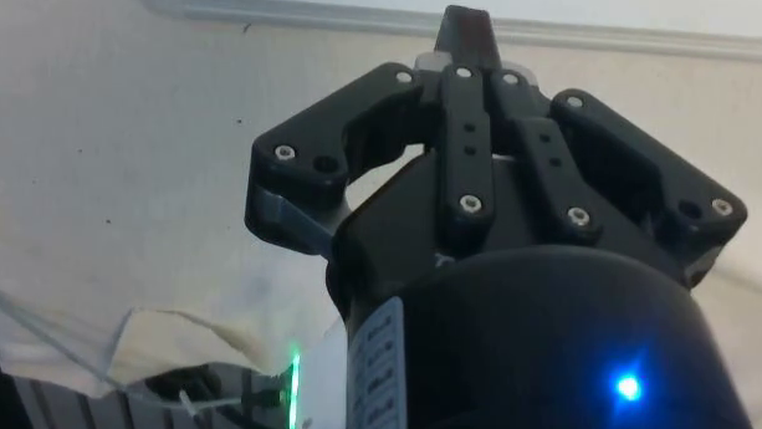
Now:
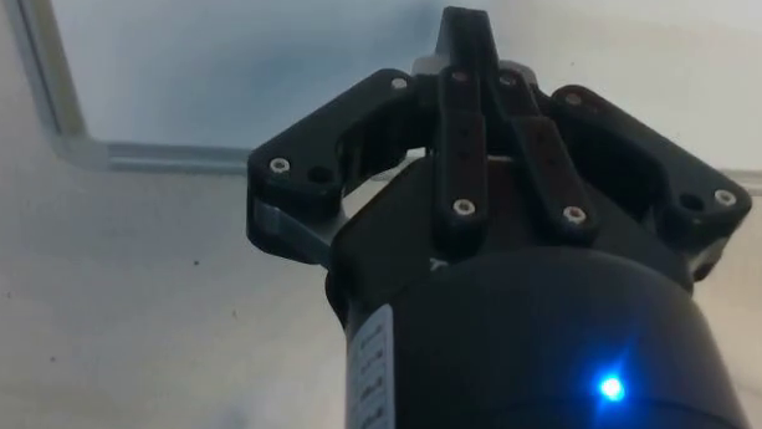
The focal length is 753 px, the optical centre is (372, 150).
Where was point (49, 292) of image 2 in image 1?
[115, 147]
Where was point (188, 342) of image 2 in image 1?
[226, 204]
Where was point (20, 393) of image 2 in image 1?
[74, 257]
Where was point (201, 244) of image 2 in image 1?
[247, 101]
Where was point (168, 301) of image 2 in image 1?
[213, 160]
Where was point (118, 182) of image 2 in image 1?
[186, 35]
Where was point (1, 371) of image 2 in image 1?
[62, 231]
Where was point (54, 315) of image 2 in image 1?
[115, 171]
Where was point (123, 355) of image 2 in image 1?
[169, 216]
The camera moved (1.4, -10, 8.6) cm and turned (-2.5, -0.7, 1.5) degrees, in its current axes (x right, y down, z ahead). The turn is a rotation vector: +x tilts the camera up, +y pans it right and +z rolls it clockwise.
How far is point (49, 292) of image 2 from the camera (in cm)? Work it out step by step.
Same point in image 1: (115, 147)
Lens distortion: small
Without the rotation = (115, 147) rotated by (2.5, 0.7, -1.5) degrees = (125, 121)
Parallax in y = 121 − 292 = -171 px
Pixels from centre = 121 − 150 = -29 px
Depth = (focal length × move down − pixels from centre × move ahead) ÷ parallax = (753 × (-10) − (-29) × 8.6) ÷ (-171) = (-7530 − (-249.4)) ÷ (-171) = -7280.6 ÷ (-171) = 42.6 cm
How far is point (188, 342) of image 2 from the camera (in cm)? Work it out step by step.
Same point in image 1: (226, 204)
Lens distortion: small
Without the rotation = (226, 204) rotated by (2.5, 0.7, -1.5) degrees = (237, 175)
Parallax in y = 175 − 342 = -167 px
Pixels from centre = 175 − 150 = 25 px
Depth = (focal length × move down − pixels from centre × move ahead) ÷ parallax = (753 × (-10) − 25 × 8.6) ÷ (-167) = (-7530 − 215) ÷ (-167) = -7745 ÷ (-167) = 46.4 cm
